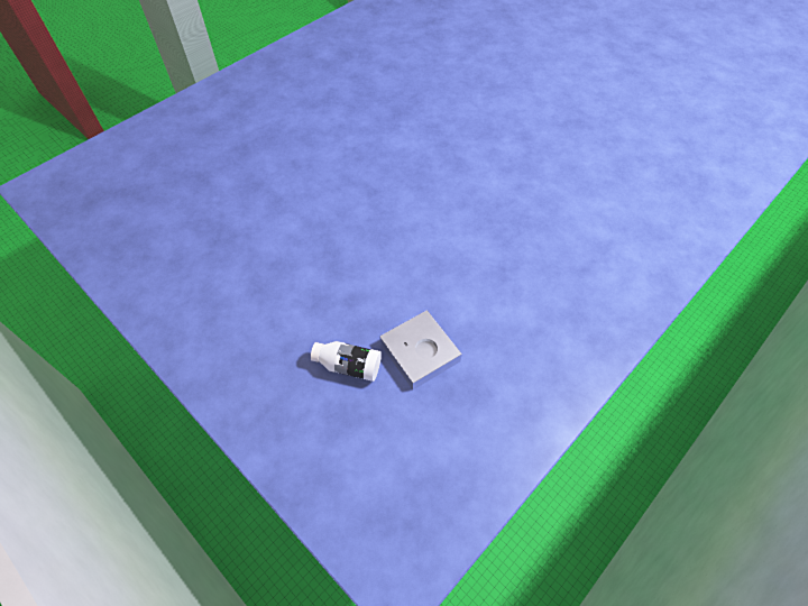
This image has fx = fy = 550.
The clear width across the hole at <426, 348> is 3.7 cm.
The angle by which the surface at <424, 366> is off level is 1°.
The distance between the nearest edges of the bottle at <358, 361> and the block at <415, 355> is 1.4 cm.
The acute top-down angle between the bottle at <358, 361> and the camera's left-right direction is 15°.
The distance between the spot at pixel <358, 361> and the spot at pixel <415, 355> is 9.5 cm.
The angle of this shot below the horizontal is 57°.
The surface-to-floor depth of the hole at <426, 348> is 1.0 cm.
